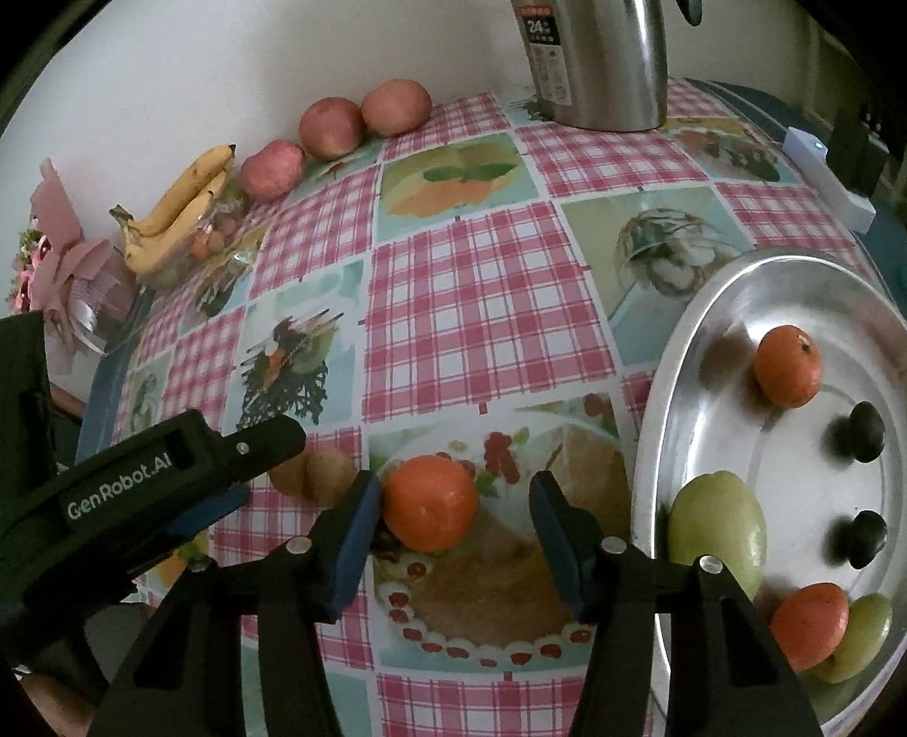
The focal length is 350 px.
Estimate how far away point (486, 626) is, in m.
0.116
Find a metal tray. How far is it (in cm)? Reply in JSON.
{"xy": [710, 418], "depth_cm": 11.5}
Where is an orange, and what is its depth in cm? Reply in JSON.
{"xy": [429, 492], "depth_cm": 11.6}
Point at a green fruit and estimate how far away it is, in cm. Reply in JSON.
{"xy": [716, 515], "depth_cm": 7.8}
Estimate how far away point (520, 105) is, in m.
0.254
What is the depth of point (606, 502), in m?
0.121
